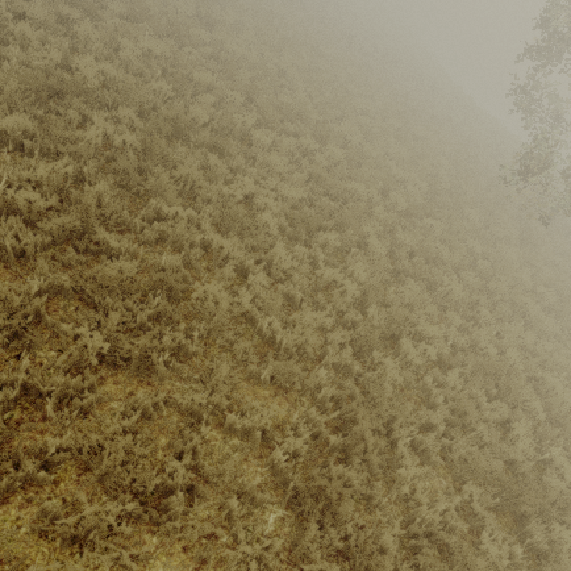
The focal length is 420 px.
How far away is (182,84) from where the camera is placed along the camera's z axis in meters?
10.5

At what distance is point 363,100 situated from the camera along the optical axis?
16.8m

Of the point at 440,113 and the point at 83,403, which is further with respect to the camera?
the point at 440,113

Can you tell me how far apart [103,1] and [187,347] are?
1151 centimetres

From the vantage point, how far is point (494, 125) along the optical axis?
29.2m

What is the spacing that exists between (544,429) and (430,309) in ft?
9.59

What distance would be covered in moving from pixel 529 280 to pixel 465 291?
3.53m

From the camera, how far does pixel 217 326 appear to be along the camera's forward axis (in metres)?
5.72

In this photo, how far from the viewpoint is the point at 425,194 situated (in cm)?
1305

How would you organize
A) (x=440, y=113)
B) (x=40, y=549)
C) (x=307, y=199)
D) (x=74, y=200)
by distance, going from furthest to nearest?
(x=440, y=113)
(x=307, y=199)
(x=74, y=200)
(x=40, y=549)

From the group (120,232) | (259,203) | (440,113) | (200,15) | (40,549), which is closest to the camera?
(40,549)

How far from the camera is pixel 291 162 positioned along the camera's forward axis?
10.8 meters

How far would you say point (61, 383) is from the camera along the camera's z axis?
4.42m

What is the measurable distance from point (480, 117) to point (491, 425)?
101 feet

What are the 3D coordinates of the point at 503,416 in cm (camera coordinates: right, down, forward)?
(386, 231, 704)

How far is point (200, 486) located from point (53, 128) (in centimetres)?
610

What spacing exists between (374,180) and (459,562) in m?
9.40

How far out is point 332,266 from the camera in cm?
795

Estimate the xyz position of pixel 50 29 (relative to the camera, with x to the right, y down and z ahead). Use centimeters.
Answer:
(-491, -544, 956)

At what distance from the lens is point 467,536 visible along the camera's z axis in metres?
5.35

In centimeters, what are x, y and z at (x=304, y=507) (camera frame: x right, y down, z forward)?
(23, 236, 449)

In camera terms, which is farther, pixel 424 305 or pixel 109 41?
pixel 109 41

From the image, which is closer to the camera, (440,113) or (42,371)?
(42,371)
